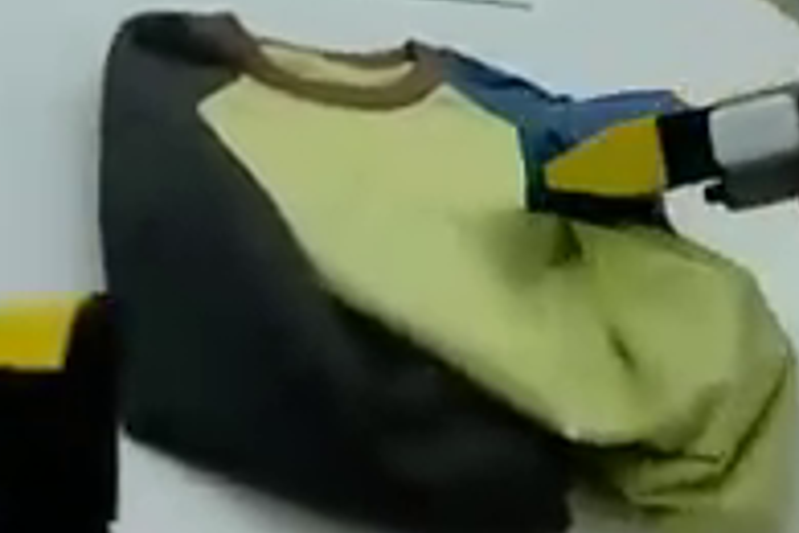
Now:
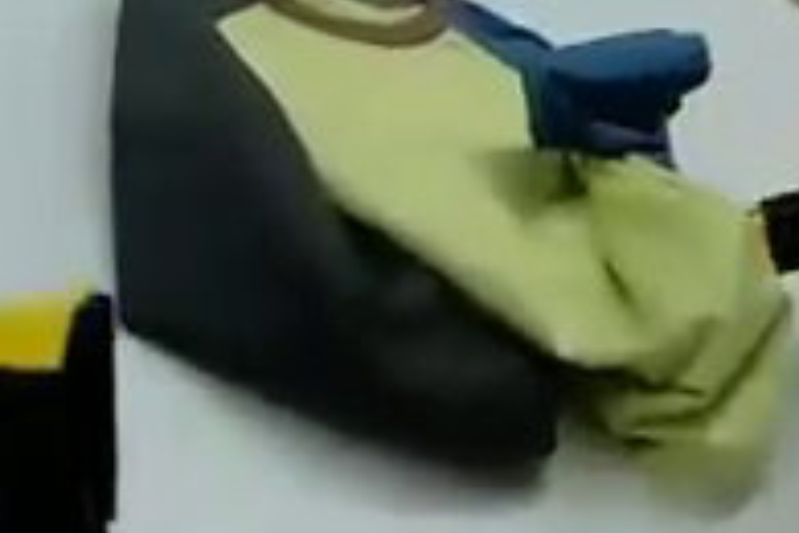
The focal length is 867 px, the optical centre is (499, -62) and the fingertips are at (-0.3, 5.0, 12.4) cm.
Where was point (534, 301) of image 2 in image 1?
[539, 379]
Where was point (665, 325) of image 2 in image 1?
[674, 395]
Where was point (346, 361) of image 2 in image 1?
[347, 454]
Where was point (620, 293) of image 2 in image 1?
[627, 364]
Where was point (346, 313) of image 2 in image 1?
[348, 408]
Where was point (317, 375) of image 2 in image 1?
[316, 465]
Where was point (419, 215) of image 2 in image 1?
[417, 298]
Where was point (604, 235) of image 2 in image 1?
[607, 304]
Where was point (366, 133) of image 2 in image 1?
[359, 213]
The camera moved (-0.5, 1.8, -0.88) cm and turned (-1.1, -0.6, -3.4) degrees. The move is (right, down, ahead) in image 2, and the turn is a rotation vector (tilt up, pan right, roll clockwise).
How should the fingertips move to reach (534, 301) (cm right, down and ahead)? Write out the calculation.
In image 1: (539, 379)
Lens distortion: too large to triangulate
Depth by eye: about 25.4 cm
Right of the camera: about 1.1 cm
Down from the camera: about 11.3 cm
From the fingertips = (right, down, depth) - fingertips = (1.1, 11.3, 25.4) - (-0.3, 5.0, 12.4) = (1.4, 6.3, 13.0) cm
Is that point where the fingertips would close? no
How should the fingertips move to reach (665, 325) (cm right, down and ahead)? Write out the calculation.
In image 1: (674, 395)
Lens distortion: too large to triangulate
Depth by eye: about 25.0 cm
Right of the camera: about 5.2 cm
Down from the camera: about 12.2 cm
From the fingertips = (right, down, depth) - fingertips = (5.2, 12.2, 25.0) - (-0.3, 5.0, 12.4) = (5.5, 7.2, 12.6) cm
Is that point where the fingertips would close? no
